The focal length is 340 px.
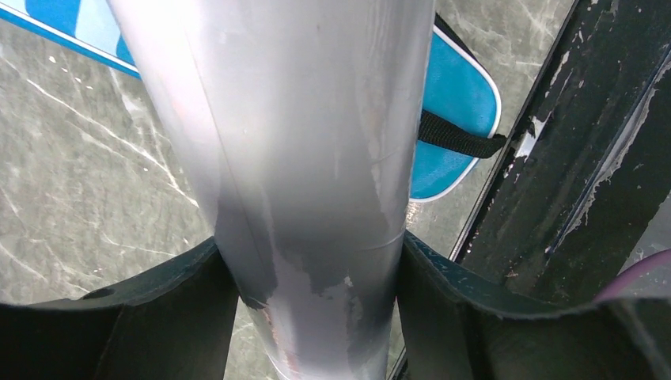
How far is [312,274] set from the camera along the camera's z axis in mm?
92

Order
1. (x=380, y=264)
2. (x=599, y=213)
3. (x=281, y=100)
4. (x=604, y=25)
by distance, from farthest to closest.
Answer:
(x=599, y=213), (x=604, y=25), (x=380, y=264), (x=281, y=100)

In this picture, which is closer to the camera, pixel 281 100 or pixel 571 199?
pixel 281 100

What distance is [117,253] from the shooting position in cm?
27.5

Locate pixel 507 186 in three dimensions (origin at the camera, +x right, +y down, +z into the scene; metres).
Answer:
(0.129, -0.004, 0.254)

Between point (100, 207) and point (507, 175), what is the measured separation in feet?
1.028

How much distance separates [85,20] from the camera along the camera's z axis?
213mm

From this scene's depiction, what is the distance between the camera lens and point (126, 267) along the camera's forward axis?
0.914 feet

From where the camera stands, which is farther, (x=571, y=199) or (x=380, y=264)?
(x=571, y=199)

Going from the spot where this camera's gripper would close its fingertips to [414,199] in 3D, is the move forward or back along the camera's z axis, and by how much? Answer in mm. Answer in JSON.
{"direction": "forward", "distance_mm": 90}

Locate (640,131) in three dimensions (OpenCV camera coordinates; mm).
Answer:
(215, -42, 237)

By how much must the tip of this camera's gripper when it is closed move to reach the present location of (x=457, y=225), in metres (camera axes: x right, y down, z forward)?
(0.101, 0.008, 0.115)

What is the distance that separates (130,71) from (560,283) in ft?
1.160

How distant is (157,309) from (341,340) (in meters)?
0.062

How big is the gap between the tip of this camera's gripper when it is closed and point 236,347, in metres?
0.206

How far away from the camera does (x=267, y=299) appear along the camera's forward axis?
103 millimetres

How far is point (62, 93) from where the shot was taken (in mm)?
242

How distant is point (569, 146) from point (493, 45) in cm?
9.2

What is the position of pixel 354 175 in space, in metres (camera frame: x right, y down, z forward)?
(0.004, -0.004, 0.075)

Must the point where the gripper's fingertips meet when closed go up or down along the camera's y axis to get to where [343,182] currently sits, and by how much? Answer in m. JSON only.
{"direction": "up", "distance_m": 0.020}

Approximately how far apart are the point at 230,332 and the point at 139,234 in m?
0.190

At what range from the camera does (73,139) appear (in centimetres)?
25.1

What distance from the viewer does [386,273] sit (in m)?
0.105

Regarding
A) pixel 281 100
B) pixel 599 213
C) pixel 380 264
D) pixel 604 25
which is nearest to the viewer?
pixel 281 100

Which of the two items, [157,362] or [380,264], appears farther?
[380,264]

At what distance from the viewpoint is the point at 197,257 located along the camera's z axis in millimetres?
102

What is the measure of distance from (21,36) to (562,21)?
367 millimetres
